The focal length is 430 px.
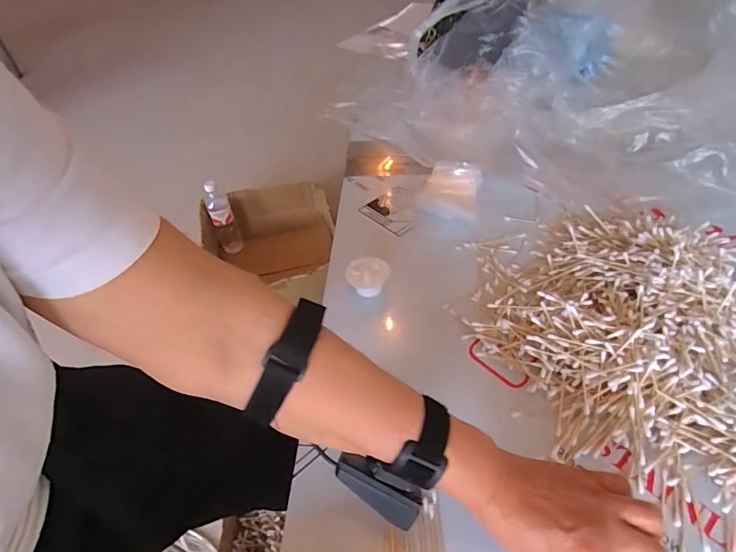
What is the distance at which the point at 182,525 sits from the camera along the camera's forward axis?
42.8cm

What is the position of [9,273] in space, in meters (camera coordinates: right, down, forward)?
(-0.162, -0.001, 0.195)

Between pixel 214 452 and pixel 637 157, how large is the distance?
0.689 meters

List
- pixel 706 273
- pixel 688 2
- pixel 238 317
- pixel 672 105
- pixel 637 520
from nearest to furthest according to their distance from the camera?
pixel 238 317
pixel 637 520
pixel 706 273
pixel 672 105
pixel 688 2

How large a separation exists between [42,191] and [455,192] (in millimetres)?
540

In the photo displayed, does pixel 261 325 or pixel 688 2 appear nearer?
pixel 261 325

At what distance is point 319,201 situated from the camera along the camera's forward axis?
1279 mm

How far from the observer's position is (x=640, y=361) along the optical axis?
401 mm

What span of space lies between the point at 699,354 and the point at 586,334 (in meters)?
0.111

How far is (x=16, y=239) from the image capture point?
0.182 m

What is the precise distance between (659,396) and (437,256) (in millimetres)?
294

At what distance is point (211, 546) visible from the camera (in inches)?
29.79

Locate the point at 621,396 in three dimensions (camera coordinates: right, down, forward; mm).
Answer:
(236, 112, 401)

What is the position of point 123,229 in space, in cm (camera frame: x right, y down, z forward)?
(-12.0, -2.3, 21.2)

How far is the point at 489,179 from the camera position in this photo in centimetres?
70.0

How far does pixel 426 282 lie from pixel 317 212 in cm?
78.8

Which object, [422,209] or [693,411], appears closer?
[693,411]

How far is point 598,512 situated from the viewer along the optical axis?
29.6 centimetres

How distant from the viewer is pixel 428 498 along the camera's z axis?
373mm

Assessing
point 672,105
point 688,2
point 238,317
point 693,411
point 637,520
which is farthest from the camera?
point 688,2

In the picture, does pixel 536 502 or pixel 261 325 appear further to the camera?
pixel 536 502

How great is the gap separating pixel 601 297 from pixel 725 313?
119 millimetres

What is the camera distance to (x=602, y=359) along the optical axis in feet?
1.394
